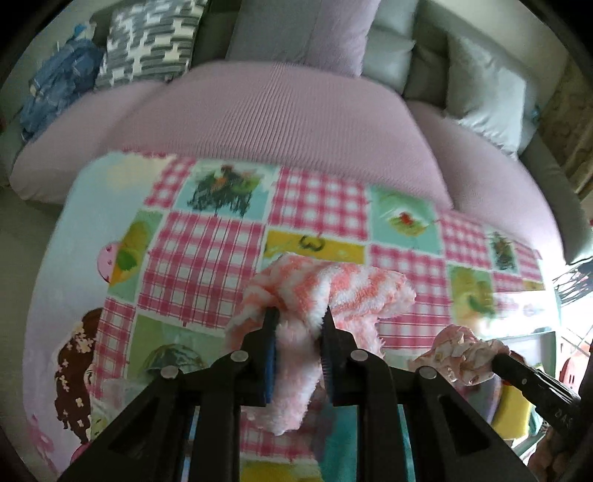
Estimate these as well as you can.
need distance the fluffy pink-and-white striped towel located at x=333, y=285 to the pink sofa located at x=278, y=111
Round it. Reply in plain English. Around 40 centimeters.
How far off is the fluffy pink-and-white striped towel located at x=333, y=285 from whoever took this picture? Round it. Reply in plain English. Depth: 12 centimeters.
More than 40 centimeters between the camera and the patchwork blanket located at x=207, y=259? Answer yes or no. No
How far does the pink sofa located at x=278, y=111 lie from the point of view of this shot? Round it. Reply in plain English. Roughly 38 centimeters from the viewpoint.
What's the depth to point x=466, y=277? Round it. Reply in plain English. I'd estimate 27 centimeters.
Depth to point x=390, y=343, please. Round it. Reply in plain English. Roughly 22 centimeters.
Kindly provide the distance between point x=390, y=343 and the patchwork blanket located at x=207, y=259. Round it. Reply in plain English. 22 centimeters
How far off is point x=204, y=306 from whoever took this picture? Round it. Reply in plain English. That's 21 centimeters.
